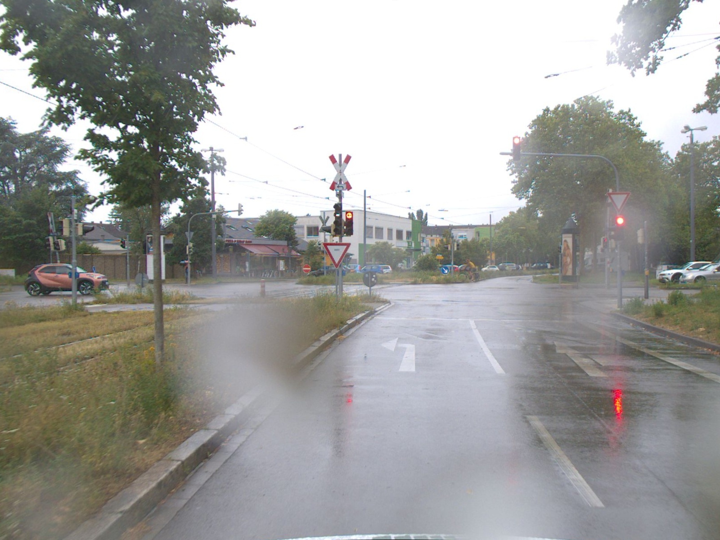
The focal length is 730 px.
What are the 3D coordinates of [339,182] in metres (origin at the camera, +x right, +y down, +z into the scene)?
(-0.75, -2.98, 26.10)

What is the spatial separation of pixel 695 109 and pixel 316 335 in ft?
61.5

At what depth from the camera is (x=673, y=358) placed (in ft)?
41.1

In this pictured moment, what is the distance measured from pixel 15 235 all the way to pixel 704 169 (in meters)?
55.7

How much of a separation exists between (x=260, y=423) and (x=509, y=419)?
2466 mm

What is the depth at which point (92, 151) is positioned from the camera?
332 inches

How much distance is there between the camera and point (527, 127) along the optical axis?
7132 centimetres

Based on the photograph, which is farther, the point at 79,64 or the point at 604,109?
the point at 604,109

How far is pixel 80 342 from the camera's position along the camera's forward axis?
14.2 m

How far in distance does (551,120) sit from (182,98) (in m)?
65.0

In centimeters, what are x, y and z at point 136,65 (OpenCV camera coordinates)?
(-239, -209, 787)

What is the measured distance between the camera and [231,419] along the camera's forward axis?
22.8 feet

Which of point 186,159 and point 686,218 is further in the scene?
point 686,218

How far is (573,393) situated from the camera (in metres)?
8.90

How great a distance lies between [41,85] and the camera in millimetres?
8032

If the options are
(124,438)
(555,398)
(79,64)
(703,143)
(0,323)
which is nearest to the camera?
(124,438)

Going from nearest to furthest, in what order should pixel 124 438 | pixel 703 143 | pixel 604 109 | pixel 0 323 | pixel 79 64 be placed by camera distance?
pixel 124 438
pixel 79 64
pixel 0 323
pixel 703 143
pixel 604 109

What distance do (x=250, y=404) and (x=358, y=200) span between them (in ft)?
62.8

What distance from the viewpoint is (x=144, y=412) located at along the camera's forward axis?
6122 mm

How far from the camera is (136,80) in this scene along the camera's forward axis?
7461 millimetres

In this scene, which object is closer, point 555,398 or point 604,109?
point 555,398

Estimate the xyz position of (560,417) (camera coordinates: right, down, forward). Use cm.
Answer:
(207, 145, 744)

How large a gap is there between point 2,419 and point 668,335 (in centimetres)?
1499
